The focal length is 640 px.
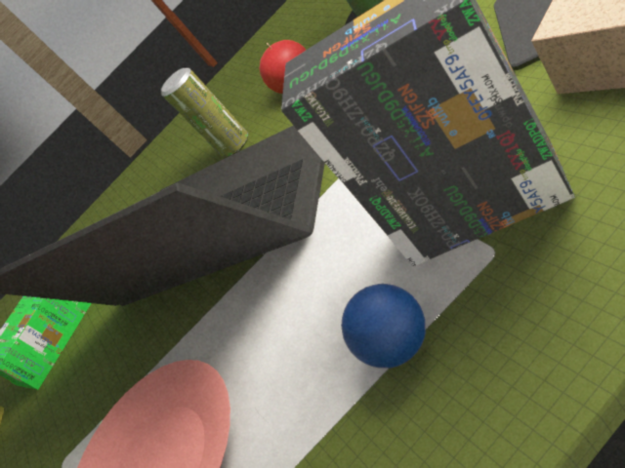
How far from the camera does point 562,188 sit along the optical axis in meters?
0.510

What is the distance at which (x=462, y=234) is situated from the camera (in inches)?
21.54

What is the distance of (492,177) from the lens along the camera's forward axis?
1.652ft

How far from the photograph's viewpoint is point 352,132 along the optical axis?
0.475m

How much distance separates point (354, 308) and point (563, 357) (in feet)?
0.498

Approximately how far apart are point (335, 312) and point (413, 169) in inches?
6.73

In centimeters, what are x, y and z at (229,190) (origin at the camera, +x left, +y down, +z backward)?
(11.0, -5.8, -85.0)

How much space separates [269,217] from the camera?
63.3 cm

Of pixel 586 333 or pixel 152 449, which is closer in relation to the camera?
pixel 586 333

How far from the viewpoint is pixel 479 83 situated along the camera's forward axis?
0.445 metres

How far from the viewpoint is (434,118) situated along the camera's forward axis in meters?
0.466

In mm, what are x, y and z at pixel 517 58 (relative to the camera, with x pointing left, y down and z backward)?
(-213, -182, -664)

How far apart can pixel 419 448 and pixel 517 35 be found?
45.8 centimetres

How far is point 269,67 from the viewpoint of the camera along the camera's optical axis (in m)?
0.903

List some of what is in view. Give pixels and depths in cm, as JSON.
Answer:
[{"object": "box", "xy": [425, 125], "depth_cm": 47.0}, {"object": "can", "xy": [204, 112], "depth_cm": 88.7}, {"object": "ball", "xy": [383, 326], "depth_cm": 47.5}, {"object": "laptop", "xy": [183, 229], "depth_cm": 61.9}]

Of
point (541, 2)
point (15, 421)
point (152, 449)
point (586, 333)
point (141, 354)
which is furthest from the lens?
point (15, 421)

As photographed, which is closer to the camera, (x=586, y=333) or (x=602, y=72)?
(x=586, y=333)

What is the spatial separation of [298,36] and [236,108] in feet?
0.545
